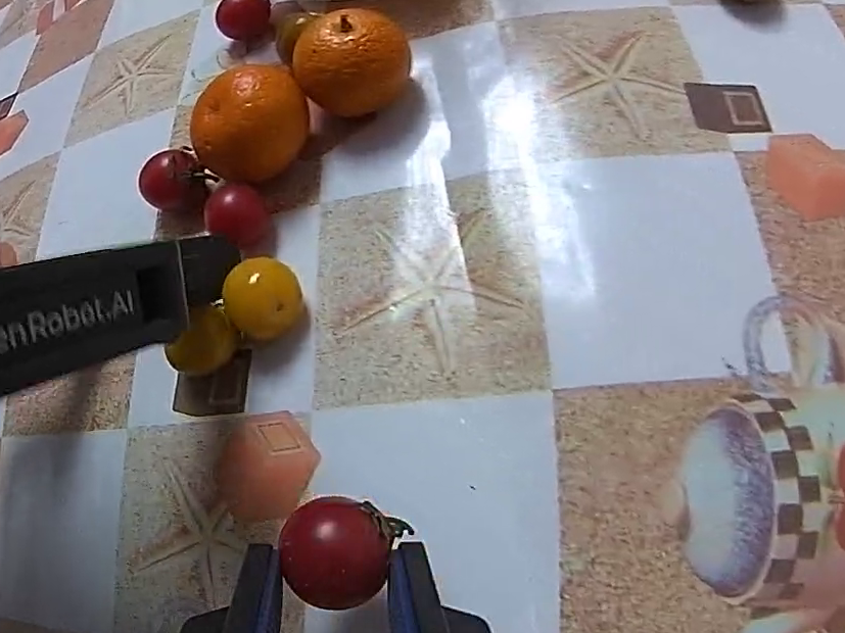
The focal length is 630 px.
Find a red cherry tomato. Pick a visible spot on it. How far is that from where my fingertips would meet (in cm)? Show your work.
Where the fingertips would meet: pixel (336, 580), depth ≈ 12.9 cm
Red cherry tomato: pixel (336, 550), depth ≈ 11.0 cm
Forward = object depth - fingertip depth = 11.0 - 12.9 = -1.9 cm
Right of the fingertips ≈ 0.0 cm
Down from the fingertips ≈ -1.1 cm
Straight-line distance = √(forward² + right² + down²) = √((-1.9)² + 0.0² + (-1.1)²) = 2.2 cm
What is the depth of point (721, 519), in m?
0.12
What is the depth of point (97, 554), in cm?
18.3
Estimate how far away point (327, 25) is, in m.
0.17
